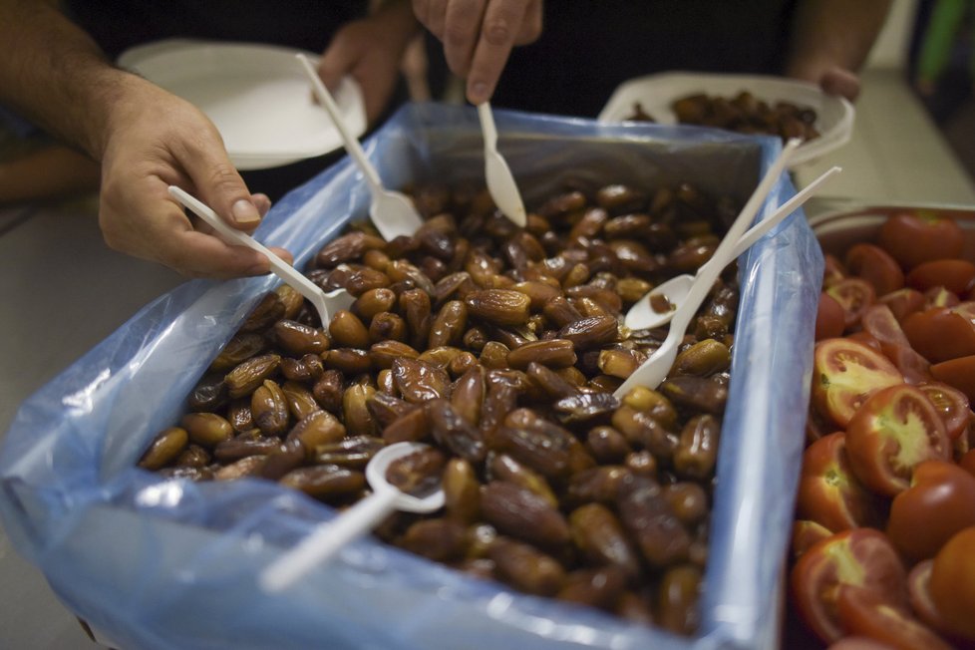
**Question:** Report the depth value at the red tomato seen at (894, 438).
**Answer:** I'd say 39.0 centimetres.

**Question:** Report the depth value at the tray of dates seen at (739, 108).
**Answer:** I'd say 62.4 centimetres.

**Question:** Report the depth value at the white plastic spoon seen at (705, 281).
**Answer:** I'd say 44.5 centimetres.

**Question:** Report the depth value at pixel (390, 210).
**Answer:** I'd say 55.6 centimetres.

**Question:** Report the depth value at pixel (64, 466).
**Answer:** I'd say 36.0 centimetres.

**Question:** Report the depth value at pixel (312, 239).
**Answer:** I'd say 51.3 centimetres.

